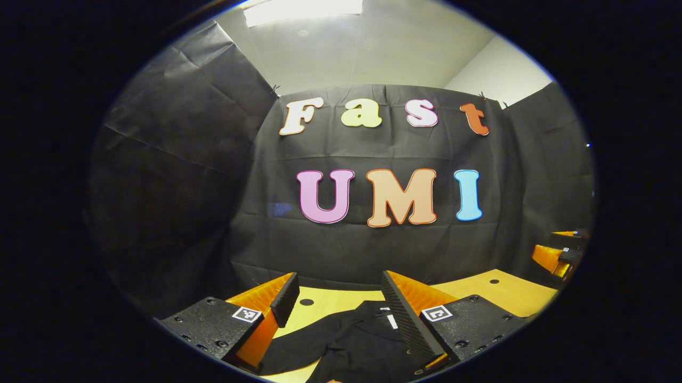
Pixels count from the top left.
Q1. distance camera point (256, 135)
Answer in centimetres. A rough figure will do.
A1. about 91 cm

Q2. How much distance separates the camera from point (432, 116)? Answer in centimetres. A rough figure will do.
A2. about 76 cm

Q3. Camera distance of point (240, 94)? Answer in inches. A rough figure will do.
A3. about 24 in

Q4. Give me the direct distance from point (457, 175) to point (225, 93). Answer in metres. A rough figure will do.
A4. about 1.21 m

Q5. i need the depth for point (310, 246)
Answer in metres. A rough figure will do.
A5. about 0.80 m

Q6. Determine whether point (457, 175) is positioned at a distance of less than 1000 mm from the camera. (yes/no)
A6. yes

